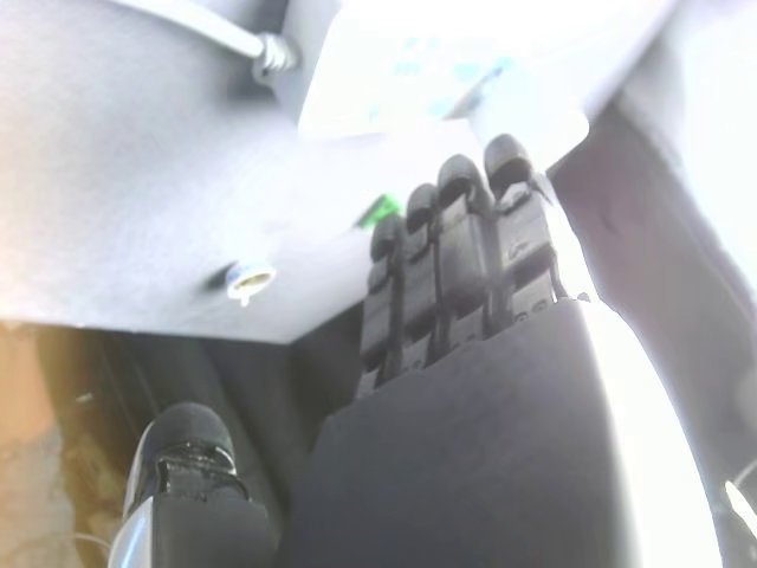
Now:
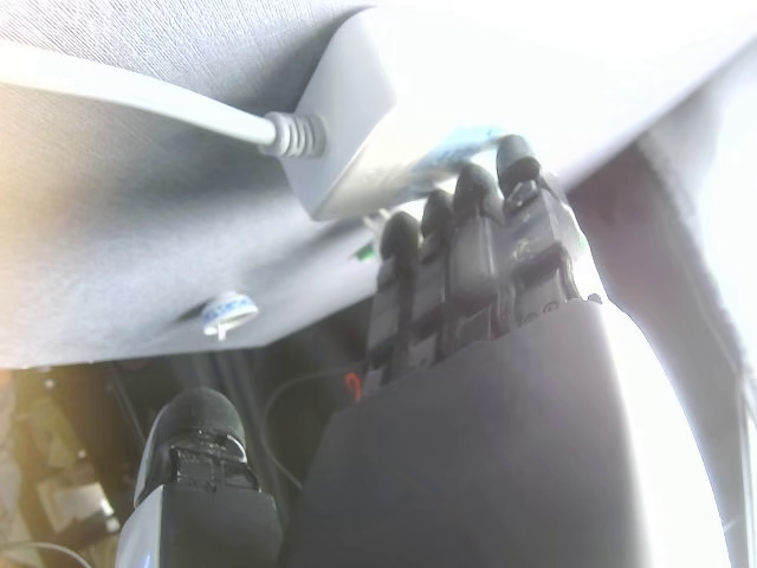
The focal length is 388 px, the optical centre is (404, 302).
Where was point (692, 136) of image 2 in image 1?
[663, 86]
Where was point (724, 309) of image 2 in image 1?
[726, 253]
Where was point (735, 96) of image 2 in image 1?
[692, 39]
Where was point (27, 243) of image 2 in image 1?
[88, 169]
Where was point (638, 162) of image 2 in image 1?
[622, 125]
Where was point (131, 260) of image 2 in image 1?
[164, 202]
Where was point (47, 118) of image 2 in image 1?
[106, 45]
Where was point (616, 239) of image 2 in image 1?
[612, 201]
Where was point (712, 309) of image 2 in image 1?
[715, 255]
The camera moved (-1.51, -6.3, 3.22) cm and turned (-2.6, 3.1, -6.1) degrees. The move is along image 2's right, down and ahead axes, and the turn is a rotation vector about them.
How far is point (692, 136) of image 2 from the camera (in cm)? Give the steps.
Same point in image 1: (663, 86)
Lens distortion: small
With the camera's turn undone = (663, 86) rotated by (2.6, -3.1, 6.1) degrees = (661, 98)
Disparity in y = 98 - 136 = -38 px
Pixels from centre = 98 - 302 = -204 px
Depth = (focal length × move down - pixels from centre × move ahead) / disparity = (388 × (-6.3) - (-204) × 3.22) / (-38) = (-2444.4 - (-656.88)) / (-38) = -1787.52 / (-38) = 47.0 cm
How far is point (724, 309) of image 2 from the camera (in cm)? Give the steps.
Same point in image 1: (726, 253)
Lens distortion: small
With the camera's turn undone = (726, 253) rotated by (2.6, -3.1, 6.1) degrees = (698, 270)
Disparity in y = 270 - 309 = -39 px
Pixels from centre = 270 - 302 = -32 px
Depth = (focal length × move down - pixels from centre × move ahead) / disparity = (388 × (-6.3) - (-32) × 3.22) / (-39) = (-2444.4 - (-103.04)) / (-39) = -2341.36 / (-39) = 60.0 cm
